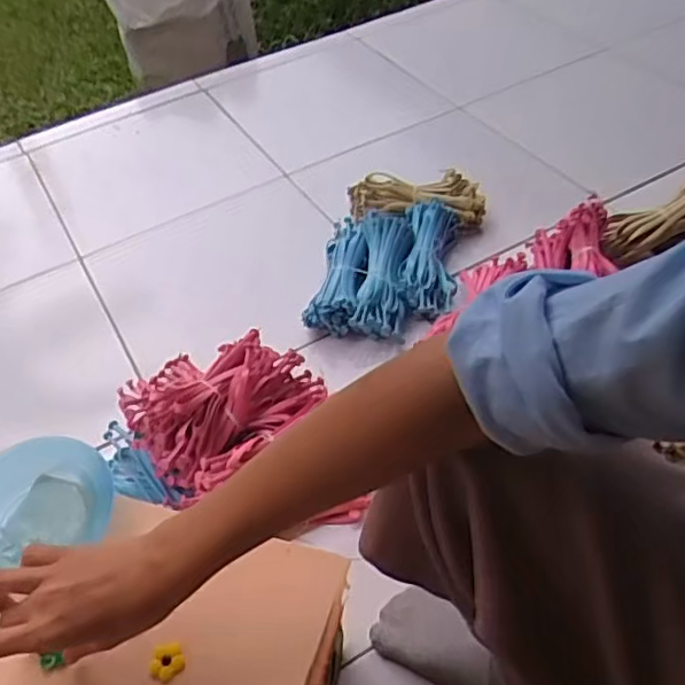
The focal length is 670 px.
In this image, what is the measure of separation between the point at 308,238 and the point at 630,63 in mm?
762

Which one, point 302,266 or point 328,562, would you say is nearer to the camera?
point 328,562

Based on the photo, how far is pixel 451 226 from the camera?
1014mm

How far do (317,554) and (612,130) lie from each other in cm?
126.4

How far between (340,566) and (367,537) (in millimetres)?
97

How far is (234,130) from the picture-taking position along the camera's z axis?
4.595 ft

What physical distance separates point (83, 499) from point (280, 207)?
0.69 metres

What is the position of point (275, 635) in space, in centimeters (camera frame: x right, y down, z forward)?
(-4.7, 20.5, 47.0)

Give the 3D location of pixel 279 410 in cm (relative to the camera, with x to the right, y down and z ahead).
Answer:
(-7.5, 8.1, 80.5)

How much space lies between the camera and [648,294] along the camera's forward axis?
26.4 centimetres

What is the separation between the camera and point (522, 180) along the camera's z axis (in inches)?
56.80

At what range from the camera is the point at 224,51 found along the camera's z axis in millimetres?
1786

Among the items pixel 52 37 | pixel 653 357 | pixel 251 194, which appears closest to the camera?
pixel 653 357

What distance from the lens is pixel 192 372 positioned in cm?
85.5

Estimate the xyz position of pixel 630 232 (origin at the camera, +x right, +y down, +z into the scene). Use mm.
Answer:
(405, -155, 954)

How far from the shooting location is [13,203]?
4.690 feet

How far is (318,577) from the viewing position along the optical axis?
0.48 m

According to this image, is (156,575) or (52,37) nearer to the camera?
(156,575)

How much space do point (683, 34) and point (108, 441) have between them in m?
1.34

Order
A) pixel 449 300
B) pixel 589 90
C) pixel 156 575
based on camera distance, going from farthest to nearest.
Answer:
1. pixel 589 90
2. pixel 449 300
3. pixel 156 575

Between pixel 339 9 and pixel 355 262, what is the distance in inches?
51.73

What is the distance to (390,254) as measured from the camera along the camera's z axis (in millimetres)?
953

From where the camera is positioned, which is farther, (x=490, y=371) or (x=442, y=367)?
(x=442, y=367)
